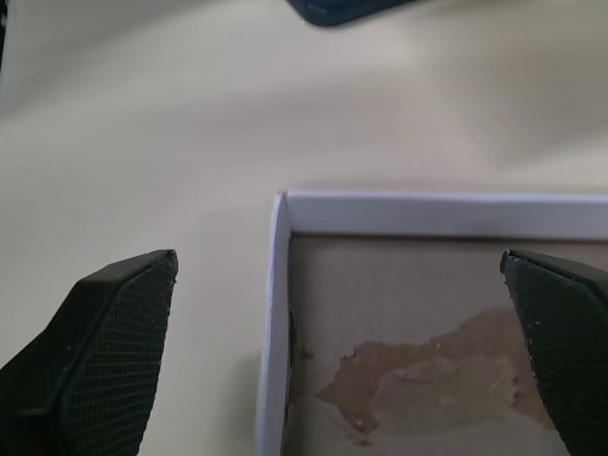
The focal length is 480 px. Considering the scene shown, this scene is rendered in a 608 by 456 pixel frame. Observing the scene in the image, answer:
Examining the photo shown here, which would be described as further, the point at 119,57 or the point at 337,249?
the point at 119,57

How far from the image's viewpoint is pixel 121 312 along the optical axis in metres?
0.073

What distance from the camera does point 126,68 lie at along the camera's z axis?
0.195 m

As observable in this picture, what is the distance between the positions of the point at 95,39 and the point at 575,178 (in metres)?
0.198

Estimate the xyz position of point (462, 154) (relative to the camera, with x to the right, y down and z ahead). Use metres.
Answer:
(0.053, -0.024, 0.159)

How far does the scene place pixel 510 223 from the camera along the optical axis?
141mm

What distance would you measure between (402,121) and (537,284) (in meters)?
0.093

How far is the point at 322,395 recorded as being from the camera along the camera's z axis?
122 millimetres

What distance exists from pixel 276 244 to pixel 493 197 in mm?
64

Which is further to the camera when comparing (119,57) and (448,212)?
(119,57)

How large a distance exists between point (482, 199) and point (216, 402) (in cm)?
9.0

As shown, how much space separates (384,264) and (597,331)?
73mm

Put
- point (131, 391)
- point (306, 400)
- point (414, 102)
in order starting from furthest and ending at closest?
point (414, 102) → point (306, 400) → point (131, 391)

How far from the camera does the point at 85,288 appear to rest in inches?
2.92

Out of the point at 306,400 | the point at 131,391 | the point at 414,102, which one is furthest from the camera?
the point at 414,102

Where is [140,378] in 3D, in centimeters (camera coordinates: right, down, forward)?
(-2.7, 2.4, 7.6)

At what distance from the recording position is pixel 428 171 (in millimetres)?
155

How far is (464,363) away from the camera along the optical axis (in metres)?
0.125

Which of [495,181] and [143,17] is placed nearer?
[495,181]

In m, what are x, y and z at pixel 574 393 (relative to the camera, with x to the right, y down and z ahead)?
(0.043, 0.026, 0.076)

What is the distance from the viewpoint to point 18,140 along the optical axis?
17.7cm

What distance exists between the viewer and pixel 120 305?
2.89 inches

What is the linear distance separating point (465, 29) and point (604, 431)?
17.2 centimetres
